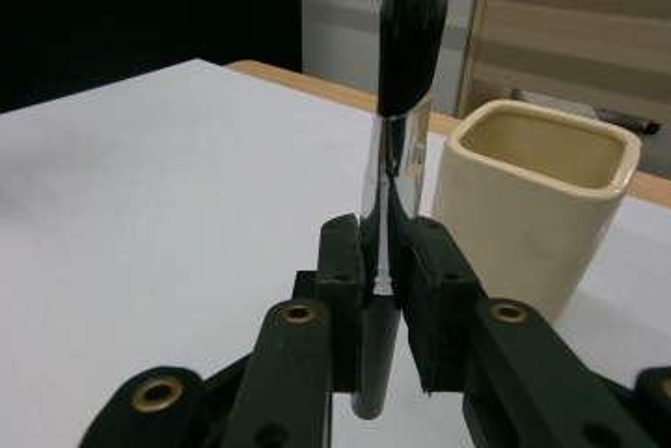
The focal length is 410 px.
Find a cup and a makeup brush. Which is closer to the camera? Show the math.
Cup: pixel (539, 163), depth ≈ 23.8 cm
Makeup brush: pixel (388, 189), depth ≈ 7.7 cm
Comparison: 7.7 < 23.8
Closer to the camera: makeup brush
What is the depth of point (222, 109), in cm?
49.3
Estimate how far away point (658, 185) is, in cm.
39.9
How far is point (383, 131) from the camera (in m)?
0.074
